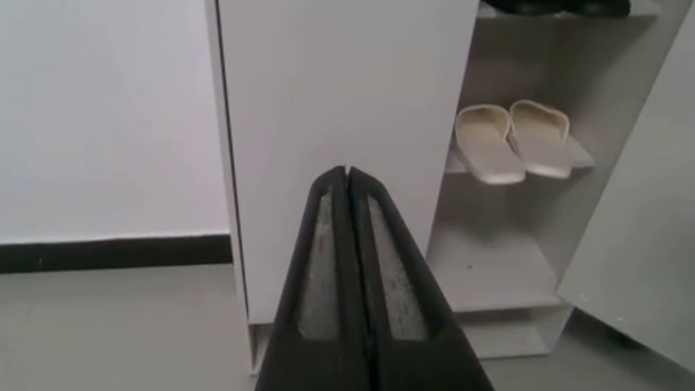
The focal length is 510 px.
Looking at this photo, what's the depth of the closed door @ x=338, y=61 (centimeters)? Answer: Approx. 41.6 centimeters.
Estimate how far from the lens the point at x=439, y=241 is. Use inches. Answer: Approx. 28.9 inches.
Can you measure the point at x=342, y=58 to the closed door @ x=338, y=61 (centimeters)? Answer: Approx. 0.3 centimeters.
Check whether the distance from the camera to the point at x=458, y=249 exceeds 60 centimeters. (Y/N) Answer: Y.
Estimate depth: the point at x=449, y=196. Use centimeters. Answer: Approx. 80.2 centimeters.
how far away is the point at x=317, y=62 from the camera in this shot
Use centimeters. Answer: Approx. 41.3 centimeters.
